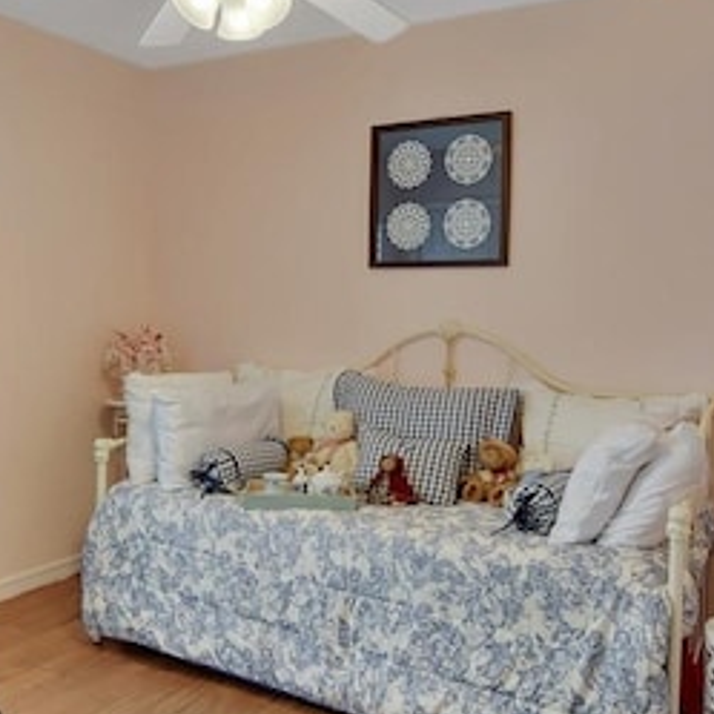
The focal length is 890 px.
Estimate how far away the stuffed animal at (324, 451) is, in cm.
346.1
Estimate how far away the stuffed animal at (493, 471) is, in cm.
321.3
